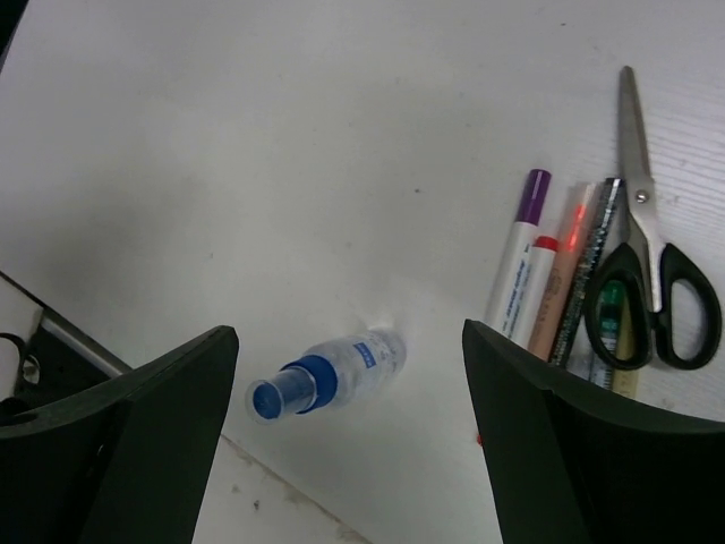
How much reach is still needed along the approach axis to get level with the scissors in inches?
Around 2.5 in.
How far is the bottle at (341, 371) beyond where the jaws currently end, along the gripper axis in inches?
Around 0.6 in.
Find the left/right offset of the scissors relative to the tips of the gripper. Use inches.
5.7 in to the right.
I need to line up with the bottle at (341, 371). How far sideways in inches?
0.2 in to the left.
